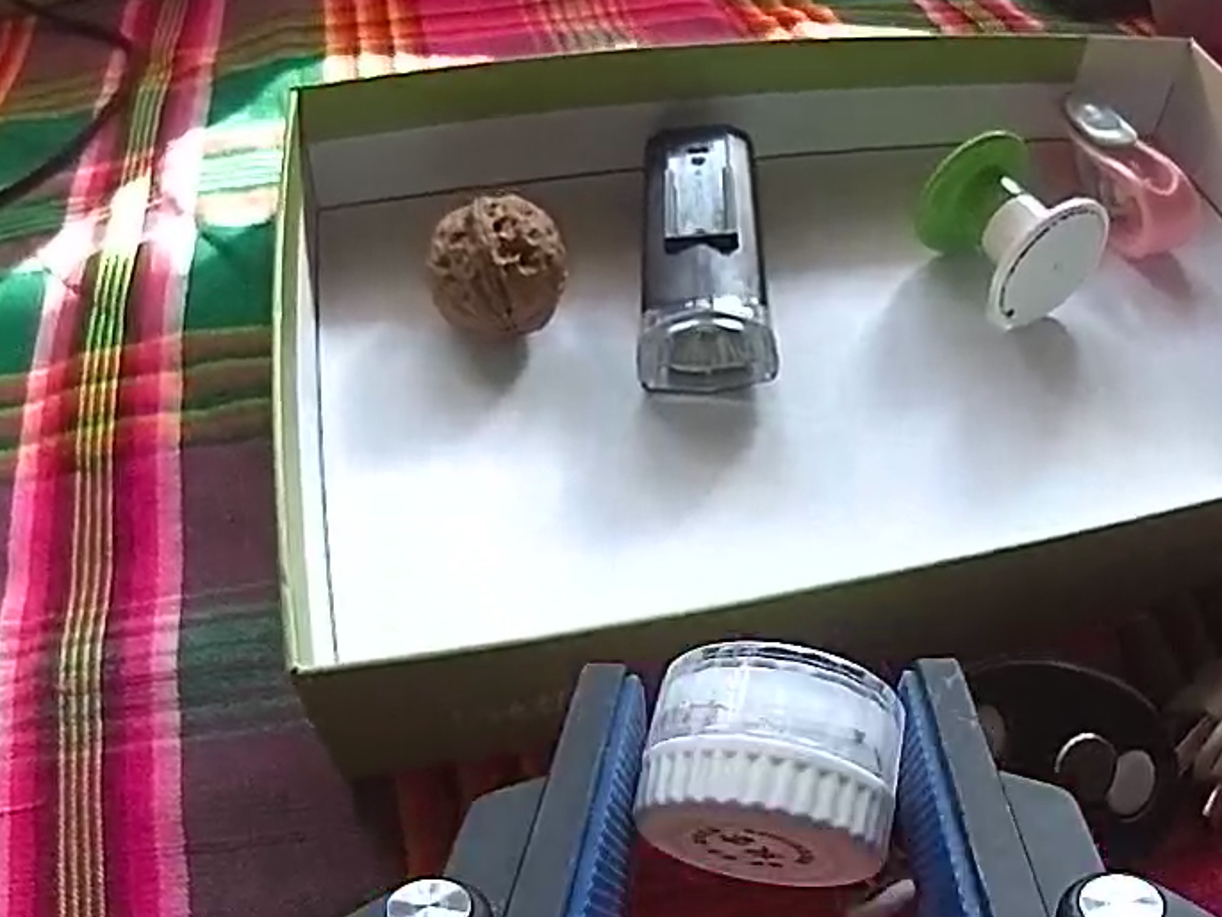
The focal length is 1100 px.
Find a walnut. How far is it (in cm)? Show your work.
Location: (500, 263)
Edges: (485, 192), (510, 340)
Apparent size = √((510 − 485)² + (340 − 192)²) = 150 px
Real size ≈ 3.1 cm
Depth = focal length × real size / apparent size = 1100 × 3.1 / 150 = 22.7 cm
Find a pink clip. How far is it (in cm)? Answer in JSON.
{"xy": [1142, 175], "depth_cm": 27.0}
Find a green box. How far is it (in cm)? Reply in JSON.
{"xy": [480, 712], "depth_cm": 15.0}
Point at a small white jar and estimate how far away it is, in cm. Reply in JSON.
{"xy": [766, 766], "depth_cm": 10.3}
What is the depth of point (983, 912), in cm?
7.9
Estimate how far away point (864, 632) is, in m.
0.165
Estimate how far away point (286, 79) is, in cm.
28.5
